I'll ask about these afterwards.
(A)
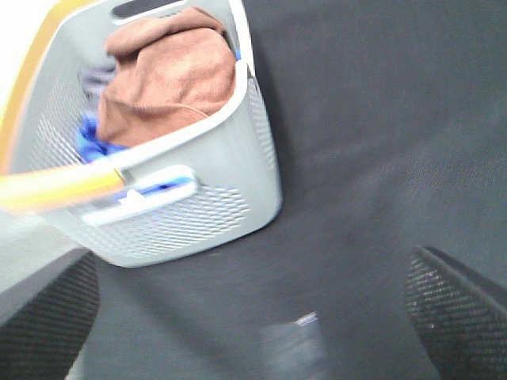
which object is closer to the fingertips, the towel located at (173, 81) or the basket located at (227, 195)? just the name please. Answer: basket
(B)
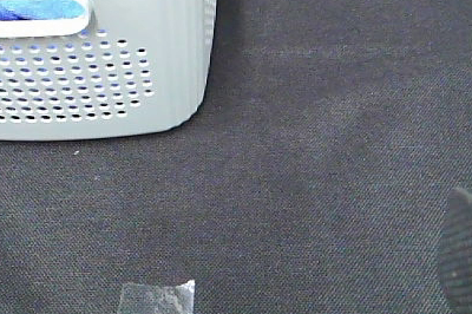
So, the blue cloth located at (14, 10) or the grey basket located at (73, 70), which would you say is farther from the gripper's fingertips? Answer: blue cloth
